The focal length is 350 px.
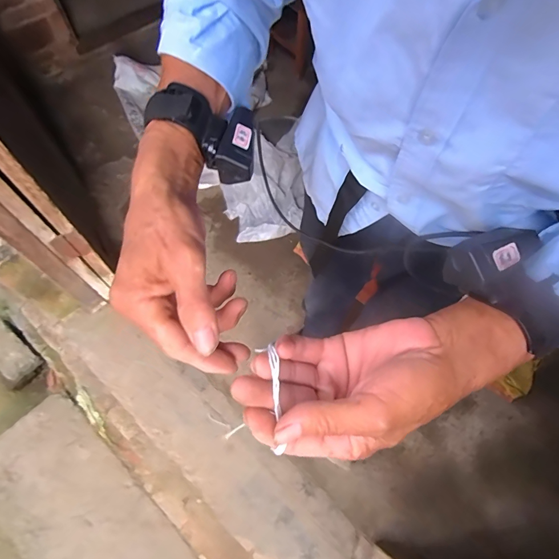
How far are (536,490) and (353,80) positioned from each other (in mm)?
1527

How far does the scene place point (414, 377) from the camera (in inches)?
8.39

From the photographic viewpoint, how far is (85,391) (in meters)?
1.289

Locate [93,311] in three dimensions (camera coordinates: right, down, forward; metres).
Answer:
(-0.652, 0.111, 1.292)

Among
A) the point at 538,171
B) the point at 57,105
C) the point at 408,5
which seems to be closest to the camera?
the point at 408,5

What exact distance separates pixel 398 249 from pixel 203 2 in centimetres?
31.7

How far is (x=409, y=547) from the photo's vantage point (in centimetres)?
98.2

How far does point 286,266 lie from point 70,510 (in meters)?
1.035

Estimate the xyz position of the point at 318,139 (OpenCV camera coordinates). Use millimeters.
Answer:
(51, -179, 448)

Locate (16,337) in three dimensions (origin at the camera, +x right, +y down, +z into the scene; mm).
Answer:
(-1027, 227, 1453)

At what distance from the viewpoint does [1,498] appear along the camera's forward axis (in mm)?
1116

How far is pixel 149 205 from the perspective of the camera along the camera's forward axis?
252mm

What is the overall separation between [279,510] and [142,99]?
1.883 m

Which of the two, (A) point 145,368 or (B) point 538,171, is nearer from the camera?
(B) point 538,171

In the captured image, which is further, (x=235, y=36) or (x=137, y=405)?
(x=137, y=405)

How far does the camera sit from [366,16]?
8.20 inches

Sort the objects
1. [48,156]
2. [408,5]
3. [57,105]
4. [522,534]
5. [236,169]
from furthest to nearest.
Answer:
[57,105], [48,156], [522,534], [236,169], [408,5]

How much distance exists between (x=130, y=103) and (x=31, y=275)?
107.8 centimetres

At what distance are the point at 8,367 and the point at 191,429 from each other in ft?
2.673

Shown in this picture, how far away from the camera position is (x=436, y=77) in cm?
20.0

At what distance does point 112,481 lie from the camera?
46.14 inches

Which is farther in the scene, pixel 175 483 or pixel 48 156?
pixel 48 156

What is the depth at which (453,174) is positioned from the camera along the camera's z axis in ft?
0.805
